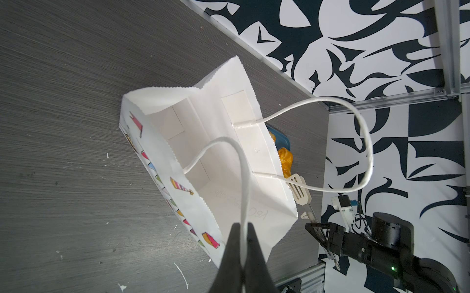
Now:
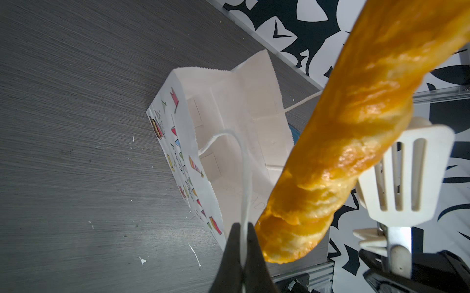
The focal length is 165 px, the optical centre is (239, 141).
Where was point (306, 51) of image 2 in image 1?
[291, 56]
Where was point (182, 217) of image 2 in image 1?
[165, 235]
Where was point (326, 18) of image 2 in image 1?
[309, 24]
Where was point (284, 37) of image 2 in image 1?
[268, 42]
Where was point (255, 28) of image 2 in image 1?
[239, 33]
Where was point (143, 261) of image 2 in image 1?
[123, 288]
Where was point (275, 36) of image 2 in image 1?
[259, 41]
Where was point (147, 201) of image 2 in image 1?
[126, 221]
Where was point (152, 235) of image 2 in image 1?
[132, 258]
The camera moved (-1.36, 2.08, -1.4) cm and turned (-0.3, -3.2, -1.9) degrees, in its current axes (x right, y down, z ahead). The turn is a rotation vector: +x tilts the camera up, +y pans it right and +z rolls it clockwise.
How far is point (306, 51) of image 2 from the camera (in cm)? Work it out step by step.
In image 1: (291, 56)
Lens distortion: small, but non-square pixels can throw off triangulation
Estimated depth ≈ 58.8 cm
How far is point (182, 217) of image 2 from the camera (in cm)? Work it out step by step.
In image 1: (165, 235)
Lens distortion: small, but non-square pixels can throw off triangulation
Estimated depth ≈ 40.0 cm
